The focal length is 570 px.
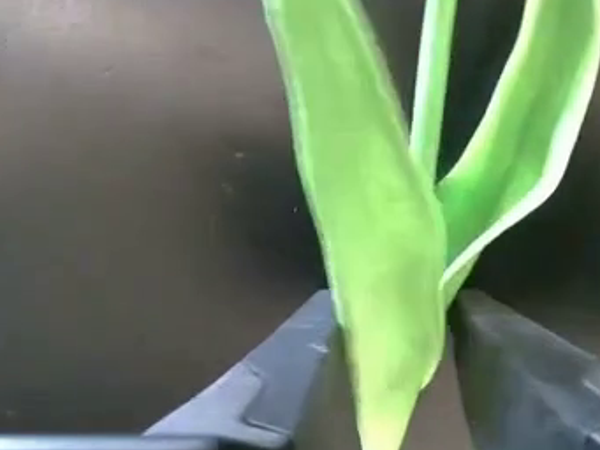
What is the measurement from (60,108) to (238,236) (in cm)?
4.6

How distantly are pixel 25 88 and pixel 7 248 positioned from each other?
37 millimetres

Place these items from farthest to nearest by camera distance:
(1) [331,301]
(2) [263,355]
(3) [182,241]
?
(3) [182,241] → (1) [331,301] → (2) [263,355]

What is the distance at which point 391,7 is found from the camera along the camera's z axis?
0.096m

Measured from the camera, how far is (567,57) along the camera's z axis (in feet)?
0.272

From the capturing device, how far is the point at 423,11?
0.094 m

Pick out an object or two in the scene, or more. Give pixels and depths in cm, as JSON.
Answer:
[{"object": "thin stem", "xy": [433, 16], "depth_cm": 9.1}]

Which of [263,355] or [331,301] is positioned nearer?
[263,355]

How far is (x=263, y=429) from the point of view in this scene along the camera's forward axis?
59 millimetres

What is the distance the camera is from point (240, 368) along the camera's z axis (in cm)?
7.4

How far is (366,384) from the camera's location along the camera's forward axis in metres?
0.095

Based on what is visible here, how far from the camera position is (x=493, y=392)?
3.21 inches

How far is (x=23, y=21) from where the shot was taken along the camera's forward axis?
12.2 centimetres

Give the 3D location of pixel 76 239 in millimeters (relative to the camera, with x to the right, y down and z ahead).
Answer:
(-49, 3, 132)

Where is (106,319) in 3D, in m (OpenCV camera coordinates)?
(-0.044, 0.021, 0.135)

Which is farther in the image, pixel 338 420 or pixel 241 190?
pixel 241 190

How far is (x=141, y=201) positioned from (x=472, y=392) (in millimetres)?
77

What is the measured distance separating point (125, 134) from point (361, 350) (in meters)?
0.067
